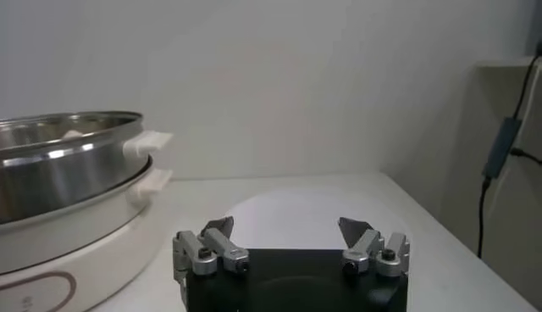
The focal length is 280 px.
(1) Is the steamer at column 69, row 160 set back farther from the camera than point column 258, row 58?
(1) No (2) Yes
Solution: (1)
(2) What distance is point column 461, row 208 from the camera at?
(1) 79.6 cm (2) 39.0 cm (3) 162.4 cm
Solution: (1)
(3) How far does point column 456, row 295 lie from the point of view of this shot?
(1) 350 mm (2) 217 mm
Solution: (1)
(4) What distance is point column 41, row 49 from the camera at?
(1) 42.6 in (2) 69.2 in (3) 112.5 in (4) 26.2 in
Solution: (4)
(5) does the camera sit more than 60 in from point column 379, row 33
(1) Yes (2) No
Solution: (2)
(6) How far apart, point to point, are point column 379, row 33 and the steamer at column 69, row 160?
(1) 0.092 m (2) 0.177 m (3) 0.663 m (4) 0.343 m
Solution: (3)
